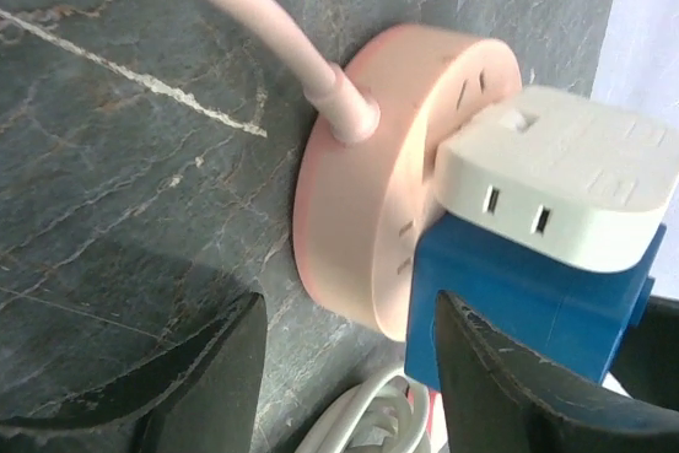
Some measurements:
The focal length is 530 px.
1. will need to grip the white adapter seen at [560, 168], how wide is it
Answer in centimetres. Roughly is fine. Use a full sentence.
The real-world width of the white adapter seen at [560, 168] is close to 6 cm.
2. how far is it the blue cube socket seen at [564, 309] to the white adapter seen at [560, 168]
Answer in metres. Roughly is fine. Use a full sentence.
Between the blue cube socket seen at [564, 309] and the white adapter seen at [560, 168], the distance is 0.04 m.
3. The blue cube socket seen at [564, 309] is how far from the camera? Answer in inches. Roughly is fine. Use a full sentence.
The depth of the blue cube socket seen at [564, 309] is 6 in.
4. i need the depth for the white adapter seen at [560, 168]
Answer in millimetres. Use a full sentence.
Seen from the camera, the white adapter seen at [560, 168] lies at a depth of 145 mm.
